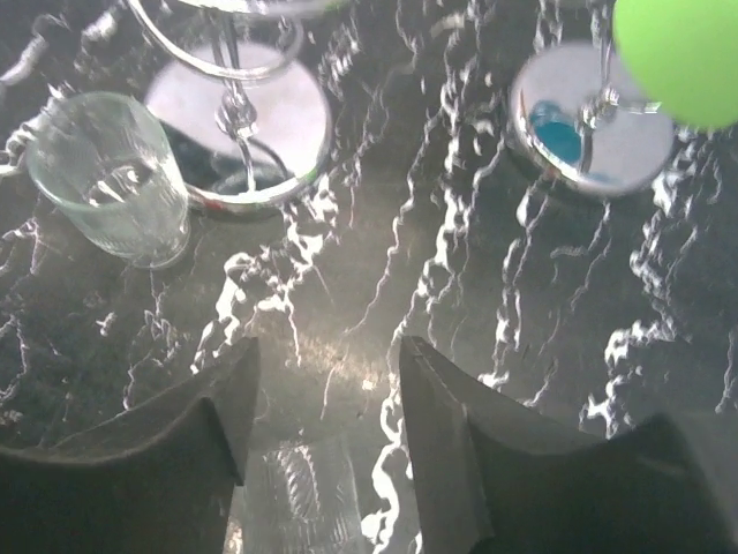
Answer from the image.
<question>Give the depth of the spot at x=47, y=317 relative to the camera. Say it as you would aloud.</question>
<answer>Thirty-two centimetres.</answer>
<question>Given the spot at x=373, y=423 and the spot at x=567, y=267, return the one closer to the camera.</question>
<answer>The spot at x=373, y=423.</answer>
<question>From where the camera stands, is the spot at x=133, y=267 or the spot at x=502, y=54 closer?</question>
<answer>The spot at x=133, y=267.</answer>
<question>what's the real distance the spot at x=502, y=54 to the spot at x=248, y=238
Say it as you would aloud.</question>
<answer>Twenty-eight centimetres.</answer>
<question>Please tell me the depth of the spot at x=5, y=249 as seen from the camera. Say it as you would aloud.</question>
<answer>Thirty-three centimetres.</answer>
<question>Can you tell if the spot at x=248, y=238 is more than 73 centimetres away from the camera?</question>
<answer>No.</answer>
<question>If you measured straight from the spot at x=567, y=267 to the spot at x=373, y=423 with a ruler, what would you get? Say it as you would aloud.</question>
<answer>Twenty centimetres.</answer>
